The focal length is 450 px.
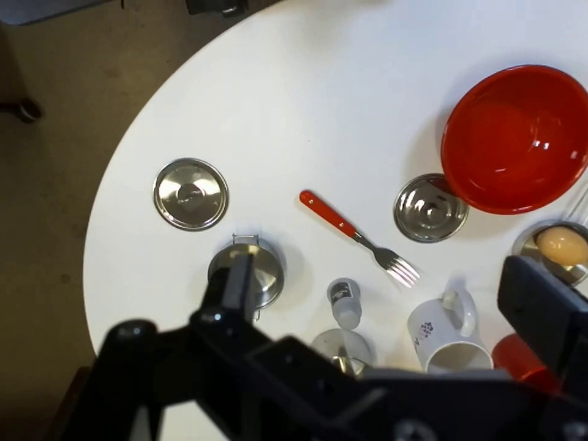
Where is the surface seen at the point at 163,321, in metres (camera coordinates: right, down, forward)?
(-0.193, 0.150, 0.666)

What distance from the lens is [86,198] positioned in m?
1.50

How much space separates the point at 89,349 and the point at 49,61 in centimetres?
104.3

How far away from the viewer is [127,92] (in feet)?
4.47

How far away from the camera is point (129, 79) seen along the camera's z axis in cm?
134.9

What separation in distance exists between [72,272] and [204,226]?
121.5 centimetres

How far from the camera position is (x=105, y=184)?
0.60 metres

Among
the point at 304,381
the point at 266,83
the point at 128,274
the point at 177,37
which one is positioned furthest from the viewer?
the point at 177,37

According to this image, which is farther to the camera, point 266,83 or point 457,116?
point 266,83

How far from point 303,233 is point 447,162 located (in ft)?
0.67

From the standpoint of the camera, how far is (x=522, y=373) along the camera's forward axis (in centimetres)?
56.3

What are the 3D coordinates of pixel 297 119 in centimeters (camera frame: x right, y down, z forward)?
(0.4, -12.4, 55.2)

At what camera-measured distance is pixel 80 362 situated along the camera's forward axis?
1.74 meters

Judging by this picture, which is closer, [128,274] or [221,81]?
[221,81]

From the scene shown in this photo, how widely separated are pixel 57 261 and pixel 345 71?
1424 mm

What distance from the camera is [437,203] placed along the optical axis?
0.58 meters

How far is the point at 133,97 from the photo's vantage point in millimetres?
1369

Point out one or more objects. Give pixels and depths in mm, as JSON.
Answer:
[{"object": "low silver pot", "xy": [269, 274], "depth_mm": 593}, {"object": "glossy red bowl", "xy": [520, 141], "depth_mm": 540}, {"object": "taller pot", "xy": [341, 345], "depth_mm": 622}]
